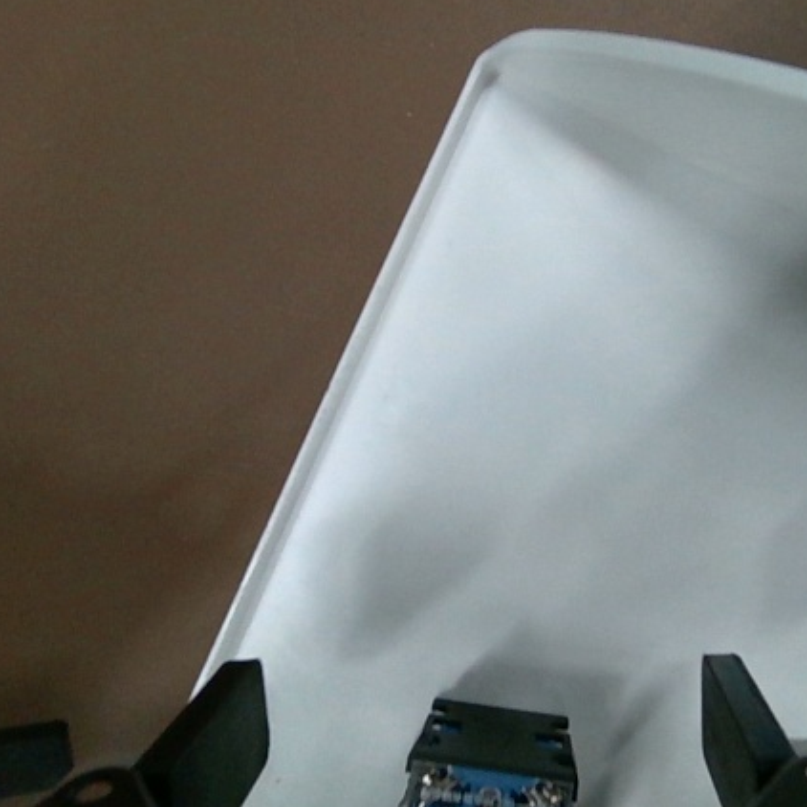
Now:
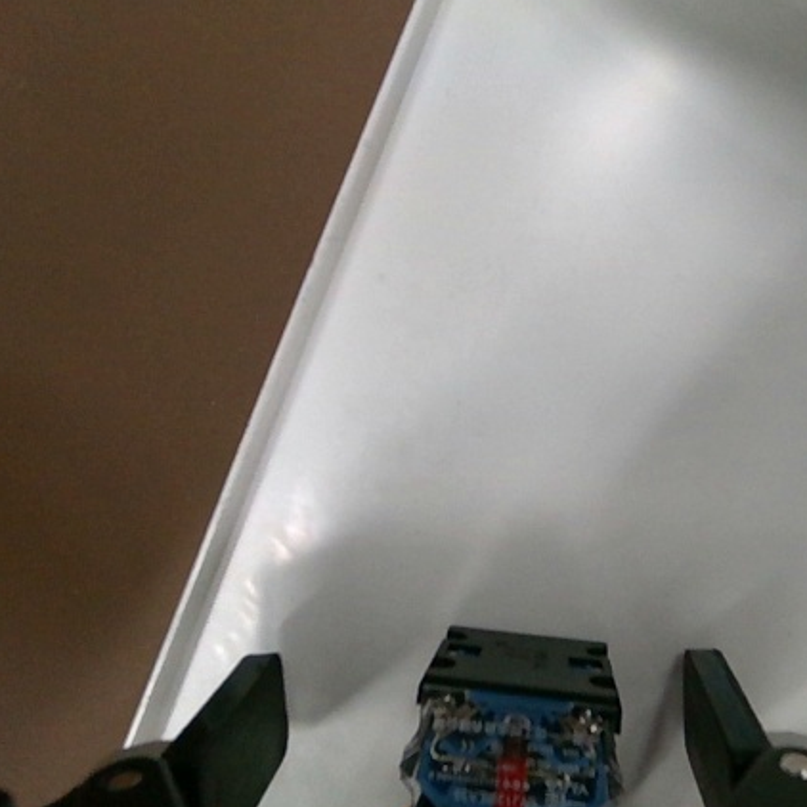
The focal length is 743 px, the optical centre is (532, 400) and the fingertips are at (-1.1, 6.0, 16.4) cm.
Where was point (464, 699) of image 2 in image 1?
[447, 773]
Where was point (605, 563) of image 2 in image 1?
[567, 652]
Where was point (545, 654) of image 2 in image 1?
[516, 731]
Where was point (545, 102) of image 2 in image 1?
[521, 244]
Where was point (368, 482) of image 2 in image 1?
[365, 572]
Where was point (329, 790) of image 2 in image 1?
out of view
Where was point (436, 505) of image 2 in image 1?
[424, 595]
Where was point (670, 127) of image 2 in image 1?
[618, 266]
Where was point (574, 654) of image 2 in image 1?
[540, 730]
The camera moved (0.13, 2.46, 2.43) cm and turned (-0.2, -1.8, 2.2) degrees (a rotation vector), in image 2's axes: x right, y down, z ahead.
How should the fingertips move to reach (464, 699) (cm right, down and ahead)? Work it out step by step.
In image 1: (447, 773)
Lens distortion: small
With the camera's turn undone = (447, 773) rotated by (0.2, 1.8, -2.2) degrees = (485, 771)
Shift in y = 771 - 699 = 72 px
Pixels from centre = 771 - 400 = 371 px
Depth = (focal length · move down - pixels from centre · move ahead) / shift = (743 · 2.46 - 371 · 2.43) / 72 = (1827.78 - 901.53) / 72 = 926.25 / 72 = 12.9 cm
Right of the camera = (x - centre x) · depth / focal length = (464 - 532) · 12.9 / 743 = -1.2 cm
Down from the camera = (y - centre y) · depth / focal length = (699 - 400) · 12.9 / 743 = 5.2 cm
From the fingertips = (right, down, depth) - fingertips = (-1.2, 5.2, 12.9) - (-1.1, 6.0, 16.4) = (-0.1, -0.8, -3.5) cm
Would the fingertips close on that exact spot? maybe
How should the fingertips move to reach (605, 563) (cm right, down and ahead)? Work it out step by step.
In image 1: (567, 652)
Lens distortion: small
With the camera's turn undone = (567, 652) rotated by (0.2, 1.8, -2.2) degrees = (600, 648)
Shift in y = 648 - 563 = 85 px
Pixels from centre = 648 - 400 = 248 px
Depth = (focal length · move down - pixels from centre · move ahead) / shift = (743 · 2.46 - 248 · 2.43) / 85 = (1827.78 - 602.64) / 85 = 1225.14 / 85 = 14.4 cm
Right of the camera = (x - centre x) · depth / focal length = (605 - 532) · 14.4 / 743 = 1.4 cm
Down from the camera = (y - centre y) · depth / focal length = (563 - 400) · 14.4 / 743 = 3.2 cm
From the fingertips = (right, down, depth) - fingertips = (1.4, 3.2, 14.4) - (-1.1, 6.0, 16.4) = (2.5, -2.8, -2.0) cm
Would the fingertips close on that exact spot? no
